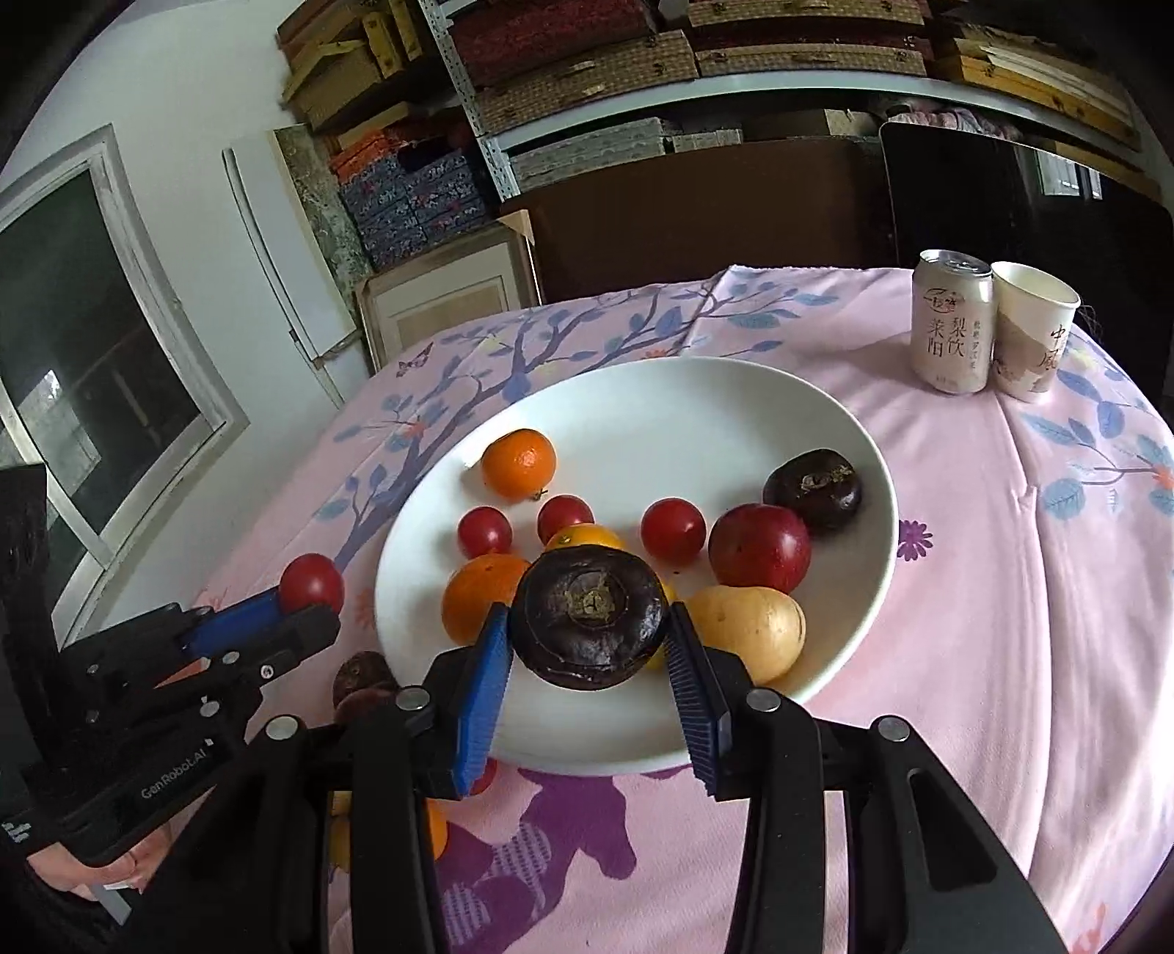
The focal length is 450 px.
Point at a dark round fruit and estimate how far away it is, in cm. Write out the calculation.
Position in the image: (589, 618)
Edges: (512, 611), (664, 622)
Apparent size = √((664 − 512)² + (622 − 611)²) = 152 px
Actual size ≈ 3.9 cm
Depth = focal length × actual size / apparent size = 450 × 3.9 / 152 = 11.5 cm
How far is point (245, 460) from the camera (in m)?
1.012
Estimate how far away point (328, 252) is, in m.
1.132
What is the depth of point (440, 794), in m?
0.062
